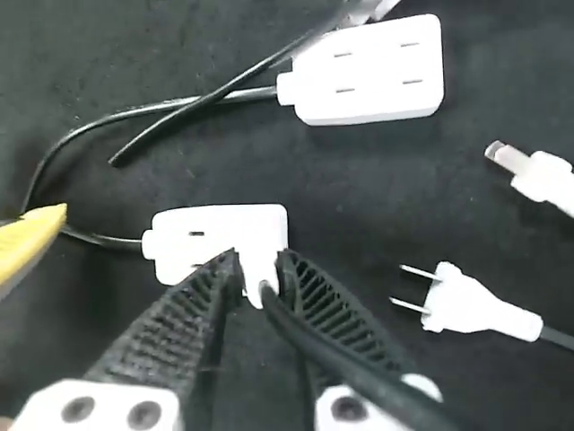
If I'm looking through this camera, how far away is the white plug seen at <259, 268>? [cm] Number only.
12.8
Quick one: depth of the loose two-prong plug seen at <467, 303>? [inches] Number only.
5.7
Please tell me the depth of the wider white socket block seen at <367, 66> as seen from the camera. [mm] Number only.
137
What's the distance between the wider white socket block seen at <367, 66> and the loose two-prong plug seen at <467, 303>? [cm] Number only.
8.9
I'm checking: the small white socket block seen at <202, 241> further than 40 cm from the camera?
No
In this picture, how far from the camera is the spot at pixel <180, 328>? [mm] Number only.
97
